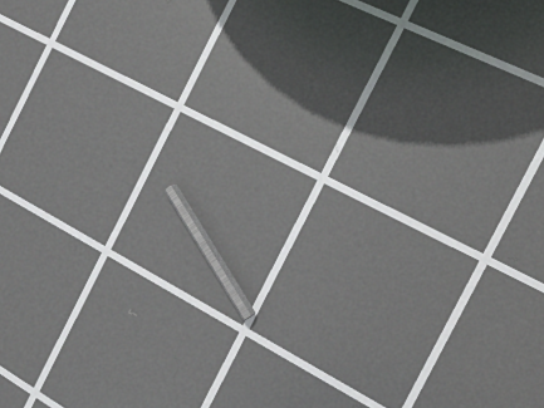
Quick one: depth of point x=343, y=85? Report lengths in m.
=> Approximately 0.162 m
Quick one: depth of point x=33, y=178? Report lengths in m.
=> Approximately 0.180 m
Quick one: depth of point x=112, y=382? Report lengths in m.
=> Approximately 0.169 m
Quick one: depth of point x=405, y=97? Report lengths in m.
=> Approximately 0.158 m
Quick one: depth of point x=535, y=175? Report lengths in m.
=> Approximately 0.149 m
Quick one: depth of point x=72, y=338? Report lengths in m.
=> Approximately 0.173 m
